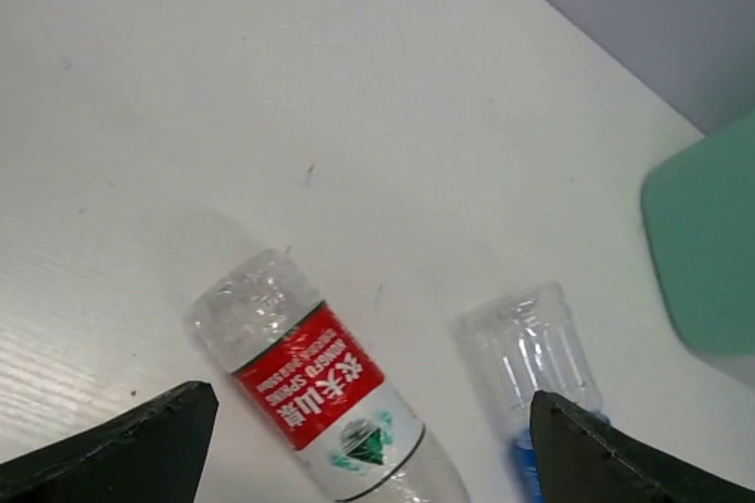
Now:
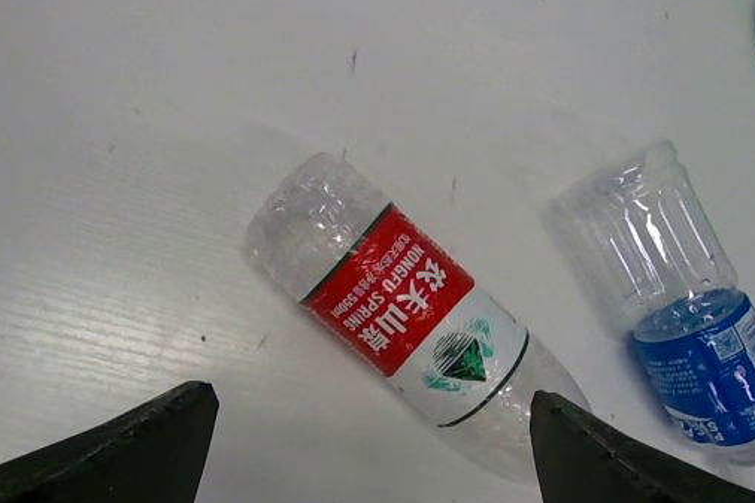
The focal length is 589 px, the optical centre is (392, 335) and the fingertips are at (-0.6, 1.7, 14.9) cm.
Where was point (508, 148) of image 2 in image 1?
[429, 267]
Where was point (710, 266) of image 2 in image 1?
[581, 391]
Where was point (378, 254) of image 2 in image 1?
[306, 343]
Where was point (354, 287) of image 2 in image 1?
[281, 368]
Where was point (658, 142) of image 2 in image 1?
[550, 284]
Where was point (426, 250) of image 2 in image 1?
[348, 345]
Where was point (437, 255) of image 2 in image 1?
[356, 351]
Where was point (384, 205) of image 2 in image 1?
[317, 302]
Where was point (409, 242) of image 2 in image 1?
[334, 337]
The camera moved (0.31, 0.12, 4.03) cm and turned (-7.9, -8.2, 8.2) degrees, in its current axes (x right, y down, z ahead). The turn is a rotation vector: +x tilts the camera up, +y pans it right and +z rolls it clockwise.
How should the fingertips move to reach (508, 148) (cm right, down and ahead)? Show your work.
In image 1: (429, 267)
Lens distortion: small
Without the rotation = (429, 267) rotated by (7.9, 8.2, -8.2) degrees = (500, 170)
Parallax in y = 170 - 148 = 22 px
Pixels from centre = 170 - 335 = -165 px
Depth = (focal length * move down - pixels from centre * move ahead) / parallax = (589 * 0.12 - (-165) * 4.03) / 22 = (70.68 - (-664.95)) / 22 = 735.63 / 22 = 33.4 cm
Right of the camera = (x - centre x) * depth / focal length = (508 - 392) * 33.4 / 589 = 6.6 cm
Down from the camera = (y - centre y) * depth / focal length = (148 - 335) * 33.4 / 589 = -10.6 cm
Offset = (right, down, depth) - fingertips = (6.6, -10.6, 33.4) - (-0.6, 1.7, 14.9) = (7.2, -12.3, 18.5) cm
Would closing now pinch that exact spot? no
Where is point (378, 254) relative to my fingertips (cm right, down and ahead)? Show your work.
In image 1: (306, 343)
Lens distortion: small
Without the rotation = (306, 343) rotated by (7.9, 8.2, -8.2) degrees = (387, 268)
Parallax in y = 268 - 254 = 14 px
Pixels from centre = 268 - 335 = -67 px
Depth = (focal length * move down - pixels from centre * move ahead) / parallax = (589 * 0.12 - (-67) * 4.03) / 14 = (70.68 - (-270.01)) / 14 = 340.69 / 14 = 24.3 cm
Right of the camera = (x - centre x) * depth / focal length = (378 - 392) * 24.3 / 589 = -0.6 cm
Down from the camera = (y - centre y) * depth / focal length = (254 - 335) * 24.3 / 589 = -3.3 cm
Offset = (right, down, depth) - fingertips = (-0.6, -3.3, 24.3) - (-0.6, 1.7, 14.9) = (0.0, -5.0, 9.4) cm
Would closing now pinch that exact spot? no
